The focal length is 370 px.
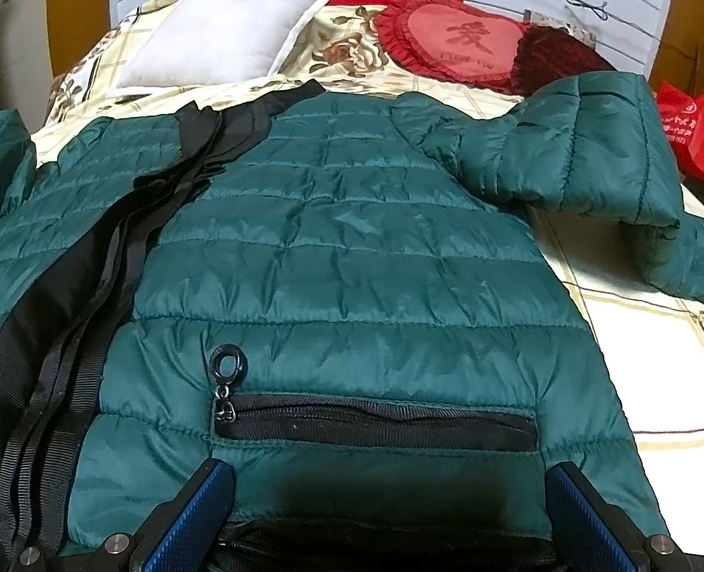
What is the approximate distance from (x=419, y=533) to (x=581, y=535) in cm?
4.1

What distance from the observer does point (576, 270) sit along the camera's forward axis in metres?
0.196

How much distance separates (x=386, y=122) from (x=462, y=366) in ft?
0.819

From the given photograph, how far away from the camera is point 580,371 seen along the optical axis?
11.2 cm

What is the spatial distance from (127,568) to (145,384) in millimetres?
69

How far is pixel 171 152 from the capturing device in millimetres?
265

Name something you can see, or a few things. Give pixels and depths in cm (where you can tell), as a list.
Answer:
- red bag (698, 127)
- dark green quilted puffer jacket (358, 269): 14.9 cm
- white pillow (226, 31)
- red heart cushion (460, 40)
- zipped pocket (375, 421): 9.7 cm
- black zip placket (60, 317)

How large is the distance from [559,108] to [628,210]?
0.301 feet

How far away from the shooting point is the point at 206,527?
7.1 centimetres

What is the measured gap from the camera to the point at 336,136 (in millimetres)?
276

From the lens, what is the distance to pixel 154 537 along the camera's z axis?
0.187 ft

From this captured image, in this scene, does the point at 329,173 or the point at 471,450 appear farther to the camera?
the point at 329,173

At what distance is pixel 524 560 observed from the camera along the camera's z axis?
67 mm

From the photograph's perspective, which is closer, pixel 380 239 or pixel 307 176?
pixel 380 239

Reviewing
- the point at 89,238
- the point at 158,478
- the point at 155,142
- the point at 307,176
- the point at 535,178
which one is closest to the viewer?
the point at 158,478

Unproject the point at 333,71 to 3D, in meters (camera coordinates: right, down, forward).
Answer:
(-0.054, -0.518, 0.777)

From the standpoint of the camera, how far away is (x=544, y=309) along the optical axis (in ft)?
0.440

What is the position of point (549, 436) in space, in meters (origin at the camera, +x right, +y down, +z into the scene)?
(0.061, 0.044, 0.094)
